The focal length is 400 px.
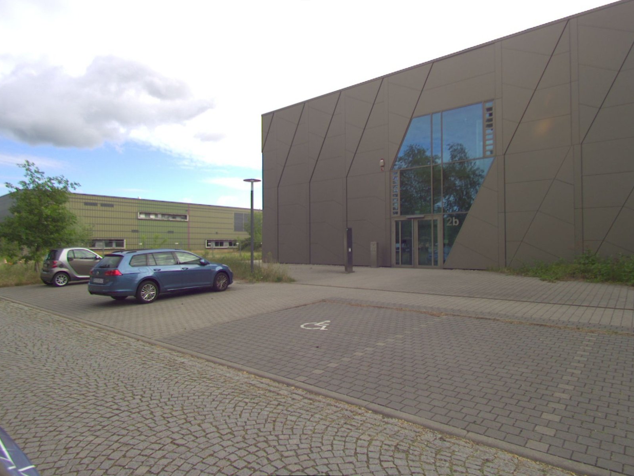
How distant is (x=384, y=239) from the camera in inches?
816

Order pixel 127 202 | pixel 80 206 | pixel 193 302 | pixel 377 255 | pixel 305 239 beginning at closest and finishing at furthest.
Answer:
1. pixel 193 302
2. pixel 377 255
3. pixel 305 239
4. pixel 80 206
5. pixel 127 202

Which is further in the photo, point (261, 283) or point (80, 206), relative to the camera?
point (80, 206)

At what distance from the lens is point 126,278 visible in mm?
10504

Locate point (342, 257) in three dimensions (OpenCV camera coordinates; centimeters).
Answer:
(142, 106, 2246)

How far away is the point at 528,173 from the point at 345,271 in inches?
340

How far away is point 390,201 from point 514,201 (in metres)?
5.85

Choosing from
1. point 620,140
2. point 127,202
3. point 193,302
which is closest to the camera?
point 193,302

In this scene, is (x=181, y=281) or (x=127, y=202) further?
(x=127, y=202)

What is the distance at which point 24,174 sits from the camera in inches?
707

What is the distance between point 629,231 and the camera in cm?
1450

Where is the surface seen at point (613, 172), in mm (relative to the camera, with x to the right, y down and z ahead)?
(10918, -2339, 14833)

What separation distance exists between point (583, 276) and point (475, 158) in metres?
6.66

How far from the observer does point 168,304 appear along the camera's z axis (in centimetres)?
1061

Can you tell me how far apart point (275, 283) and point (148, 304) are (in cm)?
525

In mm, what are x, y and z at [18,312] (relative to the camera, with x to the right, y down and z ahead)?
(-7423, 1794, 9669)

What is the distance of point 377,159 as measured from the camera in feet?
69.2

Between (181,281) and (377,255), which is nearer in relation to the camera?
(181,281)

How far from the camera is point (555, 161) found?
16.0 meters

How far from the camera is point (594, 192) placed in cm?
1518

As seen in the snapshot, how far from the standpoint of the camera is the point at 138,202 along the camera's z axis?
245ft

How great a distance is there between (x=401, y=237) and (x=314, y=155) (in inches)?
297

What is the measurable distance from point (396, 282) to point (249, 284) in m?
5.45
